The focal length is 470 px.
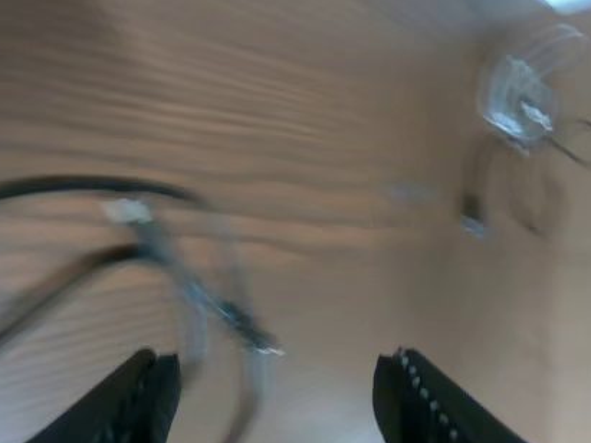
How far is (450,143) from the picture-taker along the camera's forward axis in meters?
0.491

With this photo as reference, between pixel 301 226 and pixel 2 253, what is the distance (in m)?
0.180

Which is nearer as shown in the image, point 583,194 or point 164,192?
point 164,192

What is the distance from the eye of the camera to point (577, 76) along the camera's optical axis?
0.767 metres

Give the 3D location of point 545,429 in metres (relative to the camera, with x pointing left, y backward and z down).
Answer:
(-0.417, -0.797, 0.347)

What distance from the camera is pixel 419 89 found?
0.437m

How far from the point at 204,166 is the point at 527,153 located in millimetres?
597

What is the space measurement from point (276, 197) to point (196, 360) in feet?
0.355

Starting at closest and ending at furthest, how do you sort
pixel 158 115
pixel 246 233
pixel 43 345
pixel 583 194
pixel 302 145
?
pixel 43 345 → pixel 158 115 → pixel 246 233 → pixel 302 145 → pixel 583 194

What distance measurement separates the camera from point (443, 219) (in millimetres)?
481

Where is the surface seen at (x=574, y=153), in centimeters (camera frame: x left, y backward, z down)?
(-45.9, -77.9, -11.3)

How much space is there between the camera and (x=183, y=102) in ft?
0.791

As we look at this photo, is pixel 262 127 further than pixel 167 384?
Yes

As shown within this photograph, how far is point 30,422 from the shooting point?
18.8cm

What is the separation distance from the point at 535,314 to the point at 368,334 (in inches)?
18.97

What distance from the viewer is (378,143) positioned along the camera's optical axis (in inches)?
15.17

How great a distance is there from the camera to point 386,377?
0.089 m

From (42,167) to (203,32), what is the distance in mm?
115

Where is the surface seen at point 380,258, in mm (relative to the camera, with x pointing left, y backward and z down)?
(-69, -390, 30)

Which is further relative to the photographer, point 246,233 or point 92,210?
point 246,233

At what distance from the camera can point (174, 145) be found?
0.780 feet

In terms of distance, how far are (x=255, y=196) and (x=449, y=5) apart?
34.8 cm

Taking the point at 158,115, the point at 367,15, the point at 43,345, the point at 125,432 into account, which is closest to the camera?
the point at 125,432
